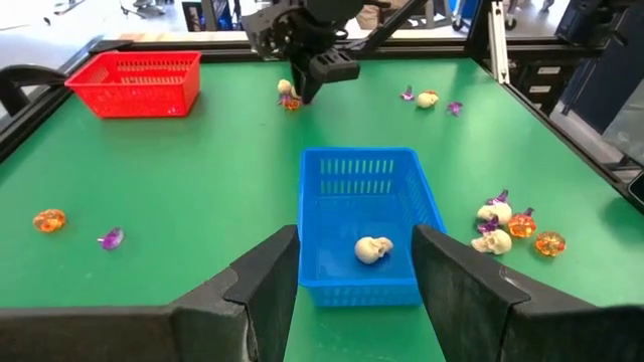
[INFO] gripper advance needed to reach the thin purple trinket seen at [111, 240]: 16.7 centimeters
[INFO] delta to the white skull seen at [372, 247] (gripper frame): 3.1 centimeters right; 9.3 centimeters down; 14.9 centimeters forward
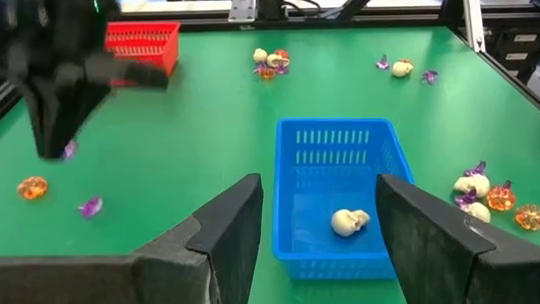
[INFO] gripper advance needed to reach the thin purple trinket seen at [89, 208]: 16.9 centimeters
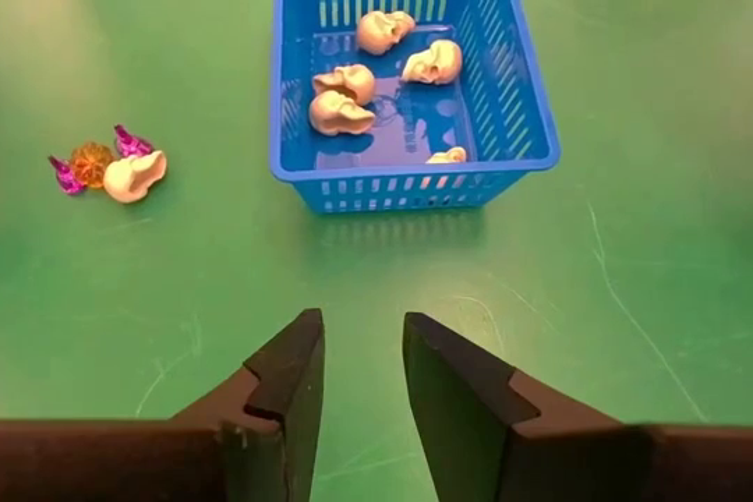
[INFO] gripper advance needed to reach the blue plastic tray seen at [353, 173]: 8.5 centimeters
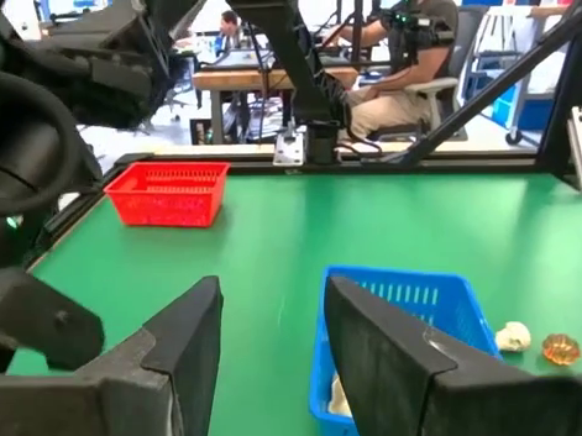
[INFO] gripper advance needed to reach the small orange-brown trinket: 16.5 centimeters
